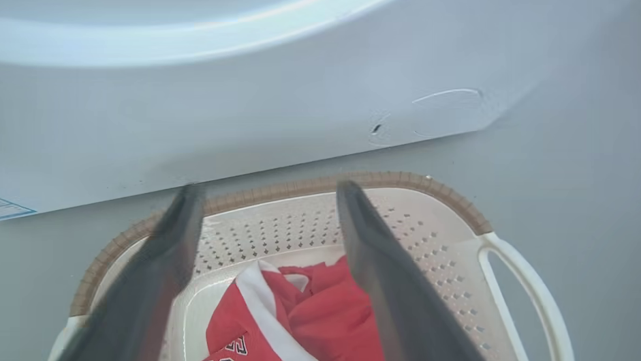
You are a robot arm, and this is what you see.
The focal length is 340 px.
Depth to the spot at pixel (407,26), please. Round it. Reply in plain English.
The camera sees the spot at pixel (407,26) at a depth of 8 inches.
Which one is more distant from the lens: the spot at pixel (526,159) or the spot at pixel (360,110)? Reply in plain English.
Looking at the spot at pixel (526,159) and the spot at pixel (360,110), the one further back is the spot at pixel (526,159).
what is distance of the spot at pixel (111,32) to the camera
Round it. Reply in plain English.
In camera coordinates, the spot at pixel (111,32) has a depth of 7 inches.
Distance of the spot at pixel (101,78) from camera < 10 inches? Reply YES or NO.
YES.
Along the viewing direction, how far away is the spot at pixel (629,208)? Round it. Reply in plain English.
Looking through the camera, the spot at pixel (629,208) is about 18 inches away.
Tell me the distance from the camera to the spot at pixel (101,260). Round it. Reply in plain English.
The depth of the spot at pixel (101,260) is 9 inches.
